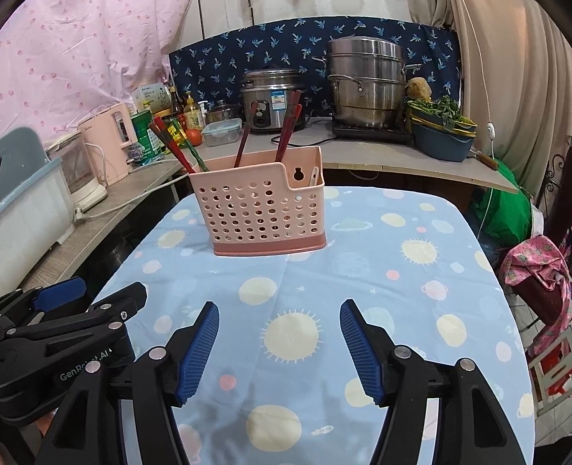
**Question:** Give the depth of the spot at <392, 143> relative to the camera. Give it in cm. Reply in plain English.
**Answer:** It's 71.8 cm away.

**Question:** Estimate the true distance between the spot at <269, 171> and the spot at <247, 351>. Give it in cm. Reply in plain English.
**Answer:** I get 21.8 cm.

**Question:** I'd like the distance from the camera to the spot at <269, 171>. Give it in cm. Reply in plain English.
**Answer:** It's roughly 29.4 cm from the lens.

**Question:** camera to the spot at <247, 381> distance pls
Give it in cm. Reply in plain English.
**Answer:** Estimated at 21.1 cm.

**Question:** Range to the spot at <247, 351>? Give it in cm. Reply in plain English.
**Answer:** 24.2 cm or so.

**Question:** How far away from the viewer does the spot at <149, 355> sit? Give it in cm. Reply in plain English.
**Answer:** Its depth is about 6.3 cm.

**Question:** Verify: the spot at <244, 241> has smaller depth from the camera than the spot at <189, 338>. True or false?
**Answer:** false

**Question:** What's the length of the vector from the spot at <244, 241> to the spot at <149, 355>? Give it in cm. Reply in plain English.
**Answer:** 30.3 cm

